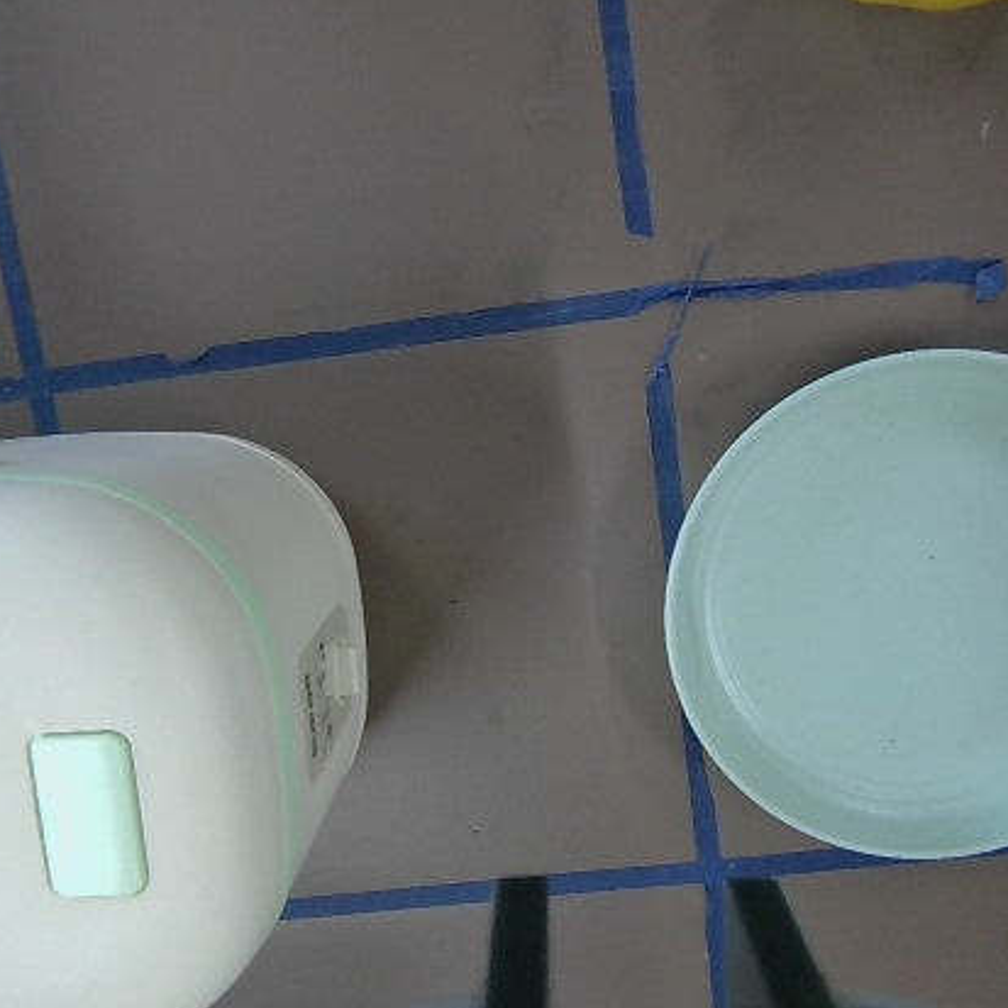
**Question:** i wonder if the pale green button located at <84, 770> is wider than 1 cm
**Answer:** Yep

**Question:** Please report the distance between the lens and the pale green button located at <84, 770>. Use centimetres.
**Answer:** 28.2 cm

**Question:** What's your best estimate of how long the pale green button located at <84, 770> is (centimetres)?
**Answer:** 4.4 cm

